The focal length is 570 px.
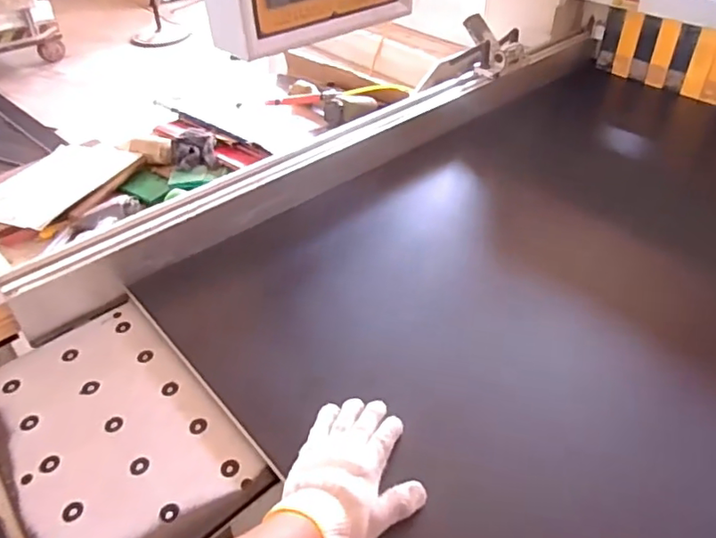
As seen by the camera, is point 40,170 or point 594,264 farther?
point 40,170

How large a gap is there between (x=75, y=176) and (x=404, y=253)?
805 millimetres

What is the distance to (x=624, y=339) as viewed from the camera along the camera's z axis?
857 millimetres

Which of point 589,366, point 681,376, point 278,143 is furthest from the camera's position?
point 278,143

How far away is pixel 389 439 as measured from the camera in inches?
26.92

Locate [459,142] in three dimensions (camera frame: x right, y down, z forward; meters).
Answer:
(0.264, -0.334, 1.445)

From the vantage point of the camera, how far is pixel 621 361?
0.855 metres

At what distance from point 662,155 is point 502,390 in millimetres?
1104

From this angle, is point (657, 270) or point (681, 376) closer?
point (681, 376)

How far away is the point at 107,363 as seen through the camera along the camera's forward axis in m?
0.835

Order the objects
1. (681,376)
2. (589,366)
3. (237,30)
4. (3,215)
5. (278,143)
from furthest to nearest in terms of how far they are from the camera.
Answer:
1. (278,143)
2. (3,215)
3. (237,30)
4. (589,366)
5. (681,376)

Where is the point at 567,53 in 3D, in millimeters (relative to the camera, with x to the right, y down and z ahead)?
(675, -694, 1739)

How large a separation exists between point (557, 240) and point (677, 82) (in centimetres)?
87.6

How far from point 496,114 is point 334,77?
0.498 meters

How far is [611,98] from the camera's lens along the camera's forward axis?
5.472 ft

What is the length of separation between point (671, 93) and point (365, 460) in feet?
4.733

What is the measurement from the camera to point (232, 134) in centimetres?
134.3

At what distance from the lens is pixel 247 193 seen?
1062 millimetres

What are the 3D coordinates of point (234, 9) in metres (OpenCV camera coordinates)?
(-0.214, -0.451, 0.949)

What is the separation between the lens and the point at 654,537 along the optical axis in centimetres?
80.0

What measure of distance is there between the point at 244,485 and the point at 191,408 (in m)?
0.133

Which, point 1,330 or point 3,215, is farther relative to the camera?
point 3,215

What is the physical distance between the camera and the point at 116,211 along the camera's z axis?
115.7cm
